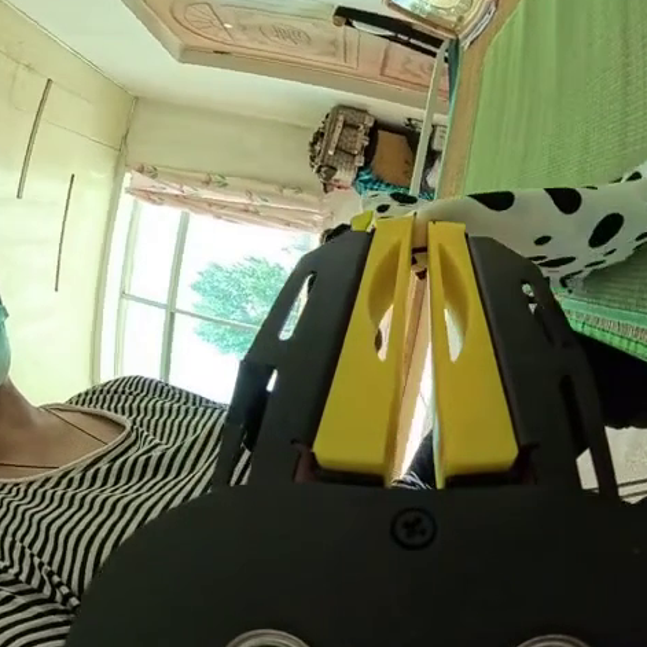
(1) Work out how far pixel x=470, y=132 is from the camera's viewpoint.
Solution: 87 centimetres
(2) I'd like the distance from the camera to pixel x=326, y=69.
Solution: 188 centimetres
(3) Tell me the distance between the camera and pixel x=452, y=397.
Solution: 7 centimetres
(4) Say the depth of pixel x=289, y=257.
Solution: 332 centimetres
